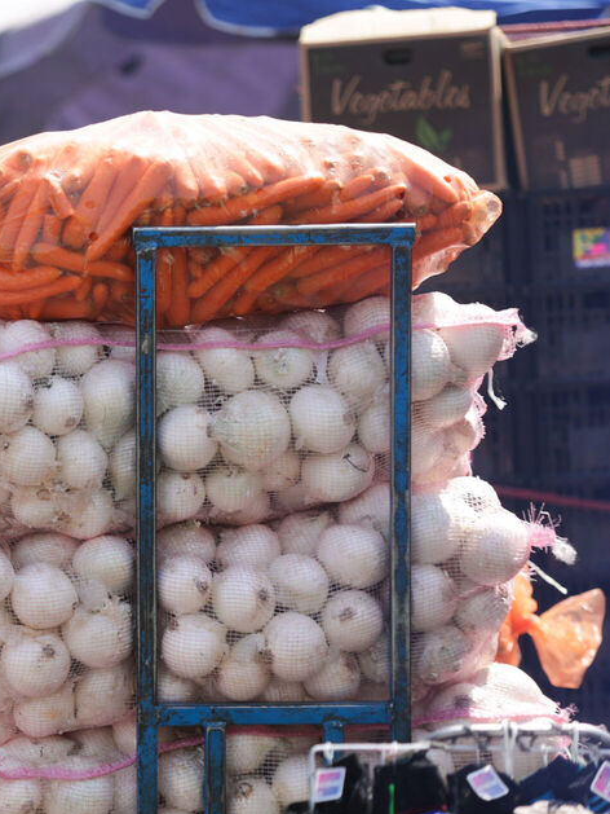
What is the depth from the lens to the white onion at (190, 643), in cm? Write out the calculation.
Edges: (195, 614), (195, 681)
Actual size parallel to the image plane: about 13.5 cm
Apparent size = 681 - 614 = 67 px
Focal length: about 3730 px
Distance = focal length * actual size / apparent size = 3730 * 13.5 / 67 = 751.6 cm
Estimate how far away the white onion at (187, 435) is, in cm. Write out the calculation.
Edges: (187, 405), (187, 472)
Actual size parallel to the image plane: about 13.4 cm
Apparent size = 472 - 405 = 67 px
Distance = focal length * actual size / apparent size = 3730 * 13.4 / 67 = 746.0 cm
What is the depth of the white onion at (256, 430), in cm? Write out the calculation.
Edges: (252, 389), (252, 471)
Actual size parallel to the image plane: about 16.4 cm
Apparent size = 471 - 389 = 82 px
Distance = focal length * actual size / apparent size = 3730 * 16.4 / 82 = 746.0 cm
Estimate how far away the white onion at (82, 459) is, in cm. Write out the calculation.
Edges: (79, 429), (79, 489)
Actual size parallel to the image plane: about 12.2 cm
Apparent size = 489 - 429 = 60 px
Distance = focal length * actual size / apparent size = 3730 * 12.2 / 60 = 758.4 cm
